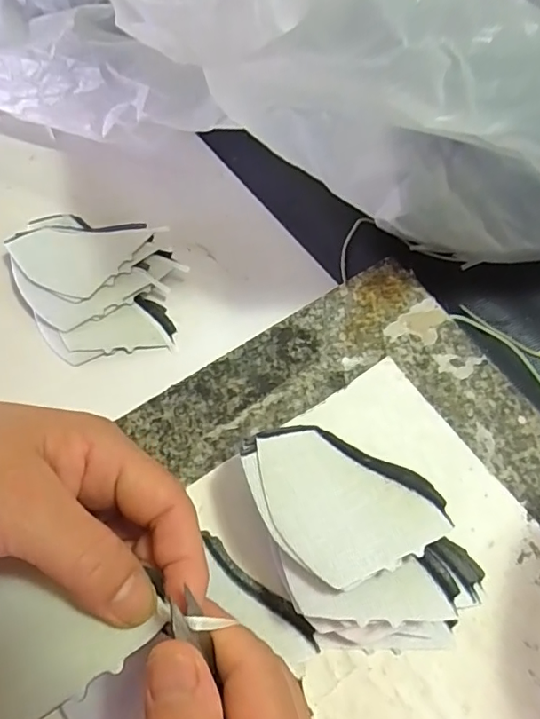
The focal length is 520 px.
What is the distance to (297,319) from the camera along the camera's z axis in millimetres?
316

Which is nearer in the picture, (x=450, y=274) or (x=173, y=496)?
(x=173, y=496)

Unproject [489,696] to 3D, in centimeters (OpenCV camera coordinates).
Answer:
(10.3, 15.7, 24.1)

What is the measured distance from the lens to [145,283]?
34.5cm

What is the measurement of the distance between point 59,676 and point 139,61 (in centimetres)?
34.8

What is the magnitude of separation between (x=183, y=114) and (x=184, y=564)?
0.296 meters

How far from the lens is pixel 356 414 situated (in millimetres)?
290

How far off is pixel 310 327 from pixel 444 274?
0.398 ft

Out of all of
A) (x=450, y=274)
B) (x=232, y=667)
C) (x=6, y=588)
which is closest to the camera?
(x=232, y=667)

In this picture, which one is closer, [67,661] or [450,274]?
[67,661]

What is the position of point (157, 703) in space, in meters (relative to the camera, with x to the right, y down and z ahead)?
(-0.034, 0.104, 0.155)

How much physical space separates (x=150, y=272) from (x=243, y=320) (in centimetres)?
7.1

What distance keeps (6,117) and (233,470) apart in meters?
0.338

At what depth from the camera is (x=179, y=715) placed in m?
0.152

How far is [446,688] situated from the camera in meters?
0.241

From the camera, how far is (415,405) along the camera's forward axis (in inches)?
11.62

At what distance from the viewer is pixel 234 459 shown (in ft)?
0.919

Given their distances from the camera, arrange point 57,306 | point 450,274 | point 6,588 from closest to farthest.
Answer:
point 6,588
point 57,306
point 450,274

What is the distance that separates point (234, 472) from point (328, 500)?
71 mm

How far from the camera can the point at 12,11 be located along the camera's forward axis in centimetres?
38.0

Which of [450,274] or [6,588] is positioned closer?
[6,588]

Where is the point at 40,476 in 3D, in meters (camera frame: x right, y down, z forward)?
(-0.077, 0.039, 0.174)

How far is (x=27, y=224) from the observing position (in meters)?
0.367
